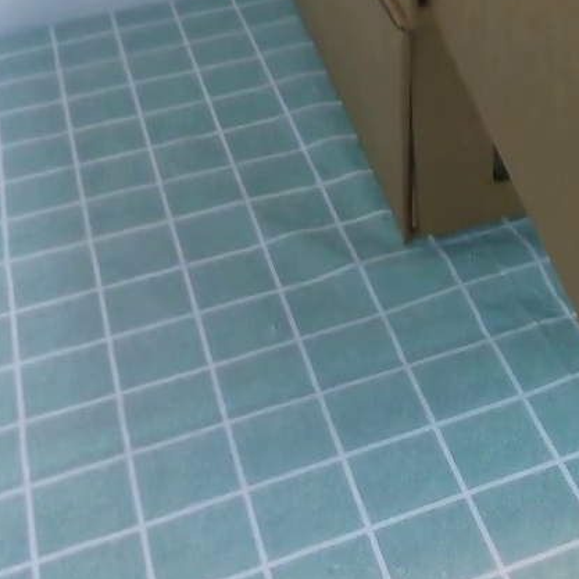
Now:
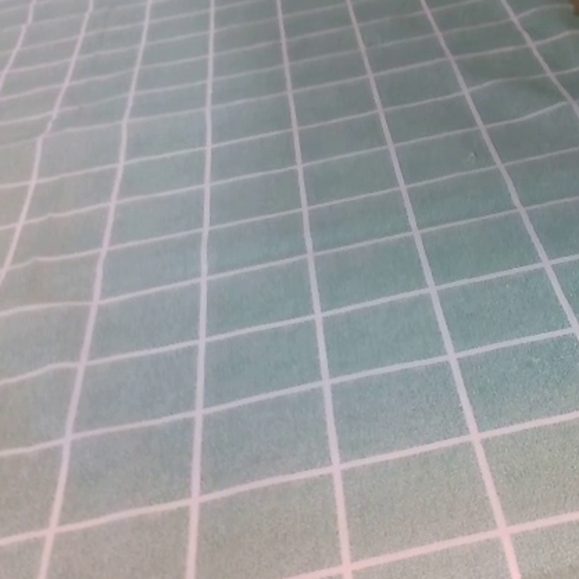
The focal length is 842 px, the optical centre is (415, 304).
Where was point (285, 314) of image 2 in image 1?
[111, 526]
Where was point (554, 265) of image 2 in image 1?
[349, 458]
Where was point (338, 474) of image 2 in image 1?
out of view
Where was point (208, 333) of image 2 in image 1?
[40, 553]
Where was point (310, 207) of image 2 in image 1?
[124, 392]
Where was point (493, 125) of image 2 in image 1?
[291, 287]
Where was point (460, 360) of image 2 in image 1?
[273, 570]
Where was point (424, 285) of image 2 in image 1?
[237, 486]
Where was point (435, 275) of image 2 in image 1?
[246, 474]
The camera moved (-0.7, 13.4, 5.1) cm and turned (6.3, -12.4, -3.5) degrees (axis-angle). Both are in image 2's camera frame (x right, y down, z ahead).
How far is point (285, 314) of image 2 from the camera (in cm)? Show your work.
In image 1: (111, 526)
Lens distortion: small
Without the rotation = (111, 526) rotated by (-6.3, 12.4, 3.5) degrees = (283, 600)
Shift in y = 600 - 314 = 286 px
Pixels from centre = 600 - 304 = 296 px
Depth = (focal length * move down - pixels from centre * move ahead) / shift = (842 * 13.4 - 296 * 5.1) / 286 = (11282.8 - 1509.6) / 286 = 9773.2 / 286 = 34.2 cm
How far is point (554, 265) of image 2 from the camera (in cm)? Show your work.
In image 1: (349, 458)
Lens distortion: small
Without the rotation = (349, 458) rotated by (-6.3, 12.4, 3.5) degrees = (520, 559)
Shift in y = 559 - 265 = 294 px
Pixels from centre = 559 - 304 = 255 px
Depth = (focal length * move down - pixels from centre * move ahead) / shift = (842 * 13.4 - 255 * 5.1) / 294 = (11282.8 - 1300.5) / 294 = 9982.3 / 294 = 34.0 cm
